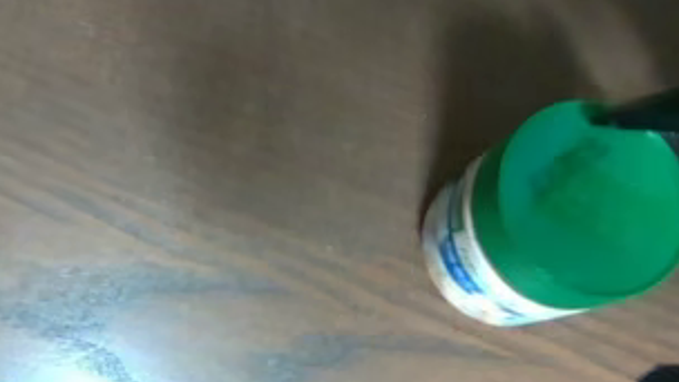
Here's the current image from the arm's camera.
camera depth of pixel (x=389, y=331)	314 mm
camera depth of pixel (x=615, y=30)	340 mm
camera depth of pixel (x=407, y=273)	316 mm
